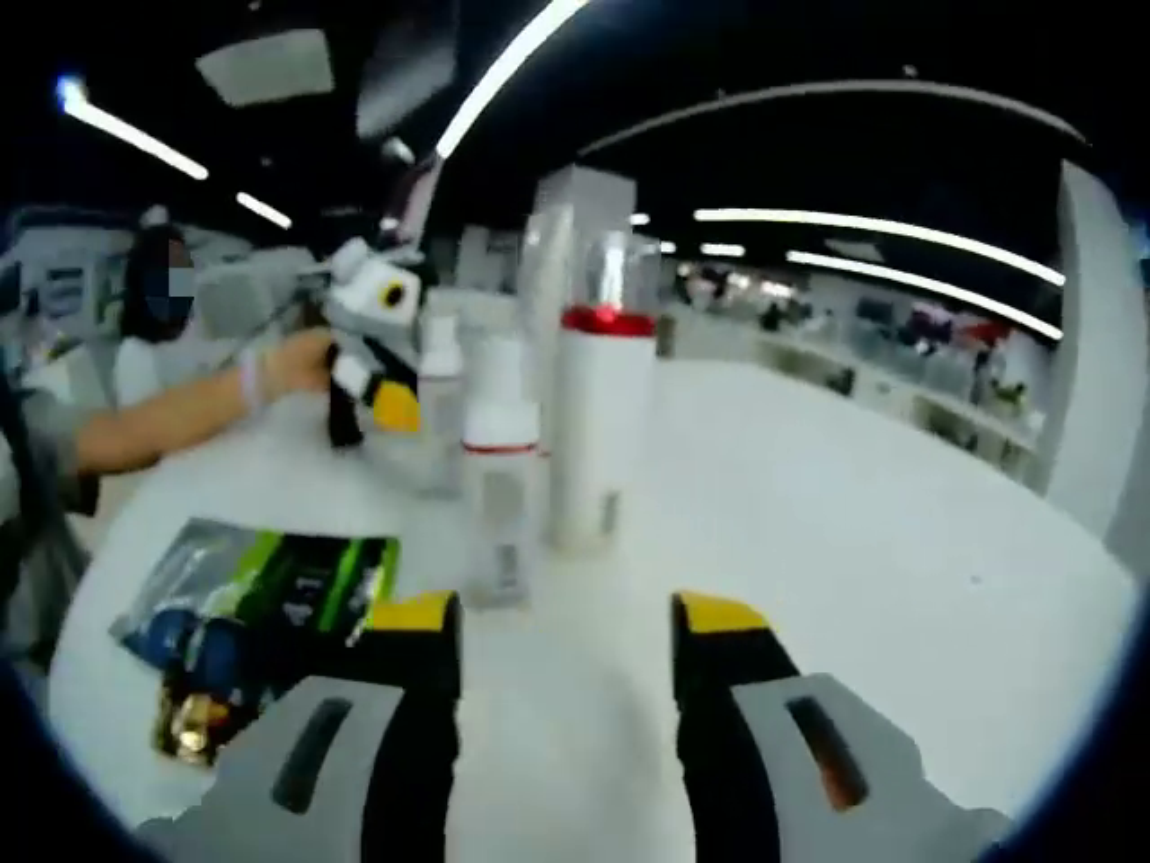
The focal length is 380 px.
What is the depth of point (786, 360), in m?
2.223
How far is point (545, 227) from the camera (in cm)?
20.1
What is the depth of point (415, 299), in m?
0.315
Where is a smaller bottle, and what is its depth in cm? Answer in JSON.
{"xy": [500, 418], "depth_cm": 12.8}
